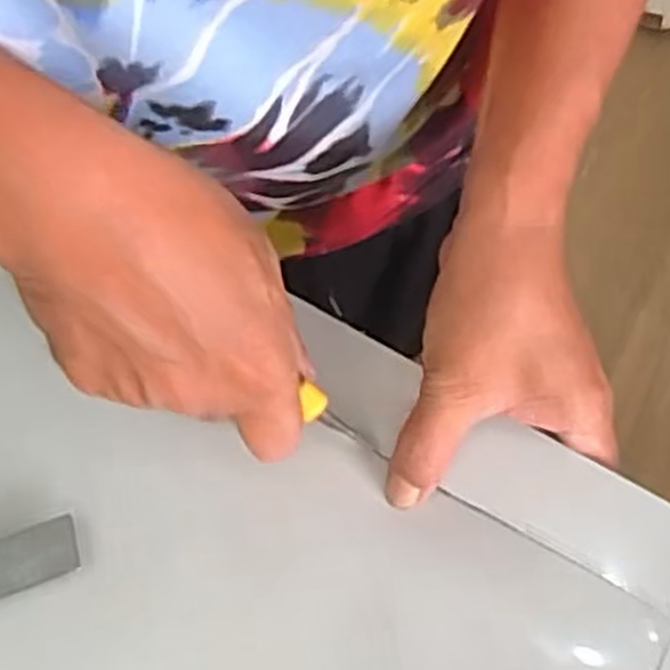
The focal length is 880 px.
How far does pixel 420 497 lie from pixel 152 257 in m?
0.14

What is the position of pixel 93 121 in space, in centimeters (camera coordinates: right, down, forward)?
(-7.3, -6.6, 28.7)

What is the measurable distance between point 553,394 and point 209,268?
0.463 ft

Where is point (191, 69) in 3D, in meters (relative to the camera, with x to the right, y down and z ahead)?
(-0.047, -0.090, 0.310)

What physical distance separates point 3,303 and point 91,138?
5.27 inches

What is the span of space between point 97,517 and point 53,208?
141 millimetres

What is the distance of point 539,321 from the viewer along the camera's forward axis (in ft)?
1.10

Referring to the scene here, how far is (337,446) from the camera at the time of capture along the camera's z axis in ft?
1.22

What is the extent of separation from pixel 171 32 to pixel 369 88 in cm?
8.7

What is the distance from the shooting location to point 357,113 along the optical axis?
363mm

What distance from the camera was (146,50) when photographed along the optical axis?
29.8 cm

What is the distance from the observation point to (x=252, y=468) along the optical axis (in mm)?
377

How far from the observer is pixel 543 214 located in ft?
1.10

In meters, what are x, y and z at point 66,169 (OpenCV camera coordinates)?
(-0.080, -0.050, 0.285)

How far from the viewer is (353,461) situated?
375mm

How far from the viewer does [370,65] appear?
13.32 inches

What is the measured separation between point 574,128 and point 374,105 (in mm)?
83

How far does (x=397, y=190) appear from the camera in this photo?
46.5 cm
